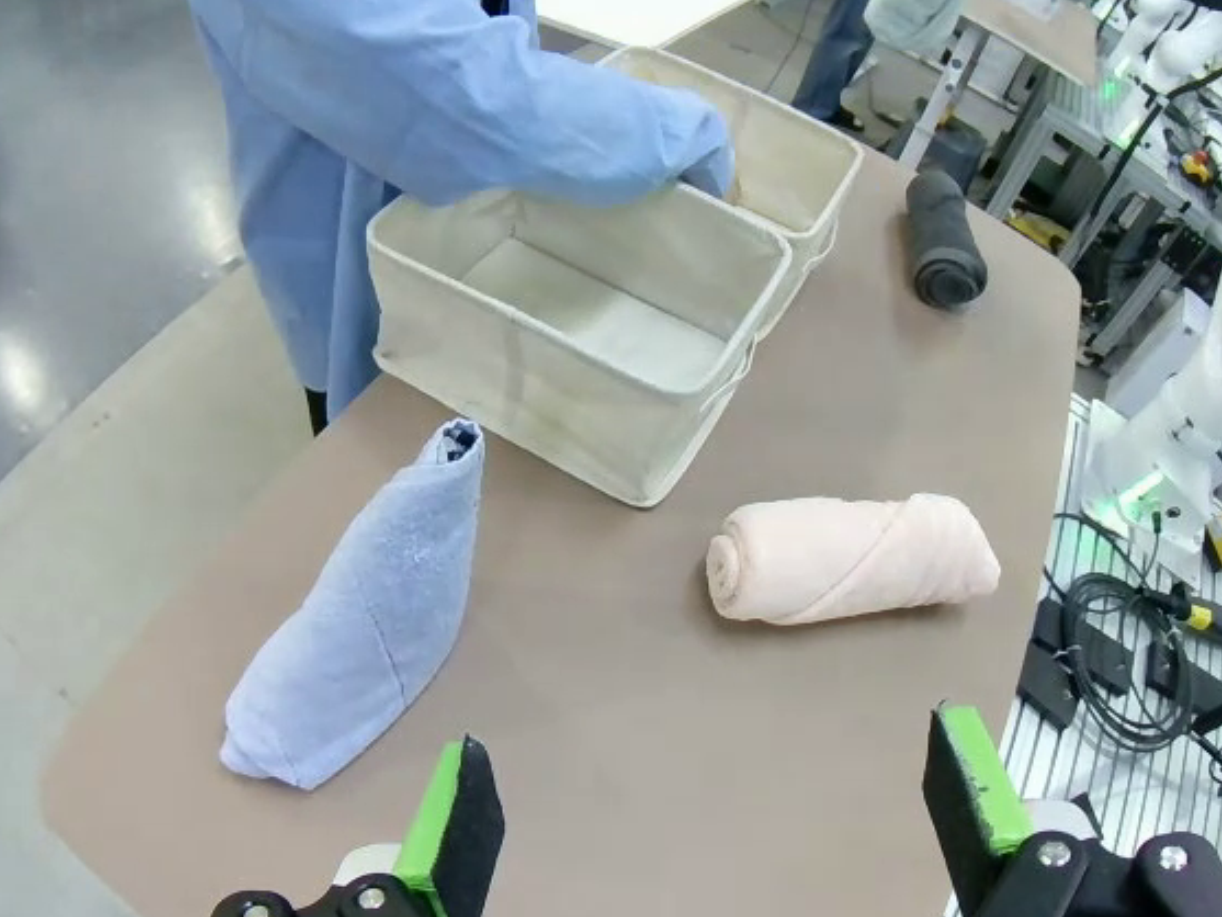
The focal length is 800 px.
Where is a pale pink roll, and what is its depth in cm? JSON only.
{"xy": [850, 560], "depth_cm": 55.5}
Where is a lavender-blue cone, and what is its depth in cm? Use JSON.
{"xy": [369, 617], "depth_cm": 42.3}
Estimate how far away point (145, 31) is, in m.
2.369
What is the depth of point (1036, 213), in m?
2.429
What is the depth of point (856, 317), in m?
0.803
